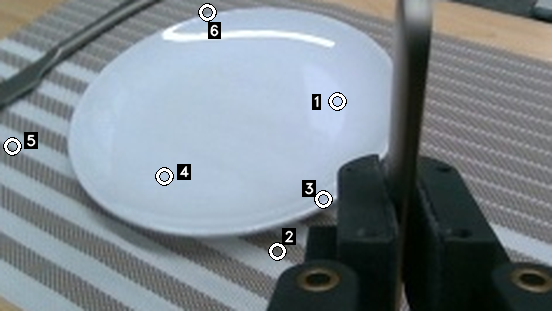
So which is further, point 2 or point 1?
point 1
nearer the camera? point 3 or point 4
point 3
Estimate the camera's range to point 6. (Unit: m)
0.431
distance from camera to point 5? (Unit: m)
0.348
